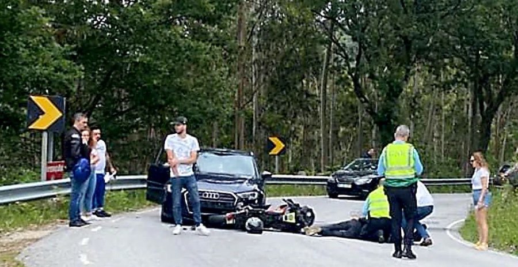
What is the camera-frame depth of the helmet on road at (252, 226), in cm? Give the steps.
Opposite edges: (244, 225), (263, 225)
Real size across the line of sight: about 32.8 cm
Size in pixels = 263 - 244 = 19 px
Focal length: about 930 px
Distance = focal length * real size / size in pixels = 930 * 32.8 / 19 = 1605.5 cm
